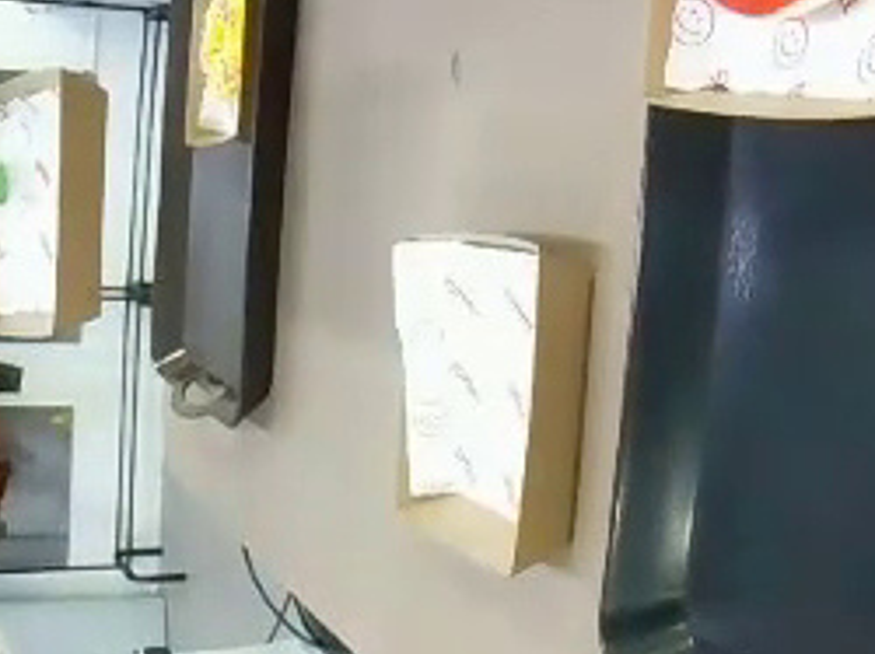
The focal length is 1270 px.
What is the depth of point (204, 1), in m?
1.00
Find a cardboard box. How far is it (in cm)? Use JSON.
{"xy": [519, 536], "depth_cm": 54.7}
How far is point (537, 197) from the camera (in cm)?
58.5
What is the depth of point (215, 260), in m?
1.05
